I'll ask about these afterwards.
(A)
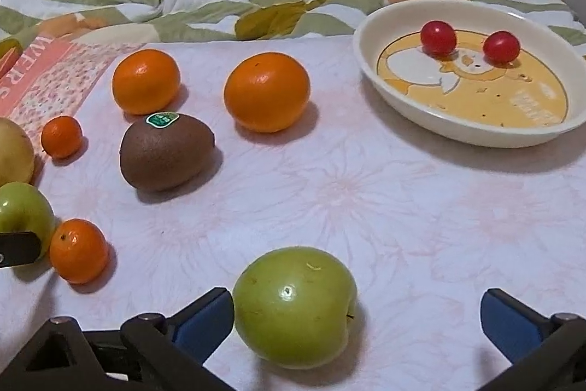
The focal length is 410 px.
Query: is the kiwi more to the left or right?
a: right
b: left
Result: b
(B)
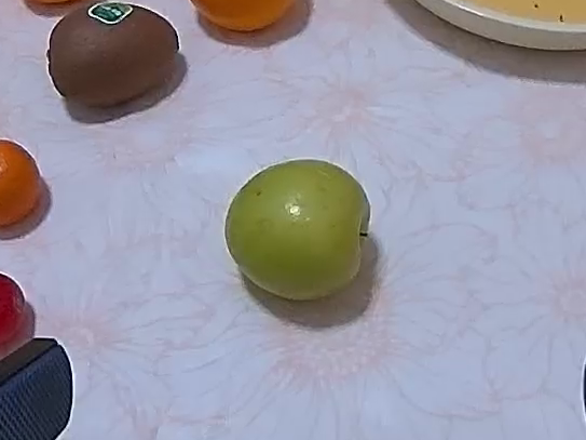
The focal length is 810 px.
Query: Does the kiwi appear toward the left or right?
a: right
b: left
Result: b
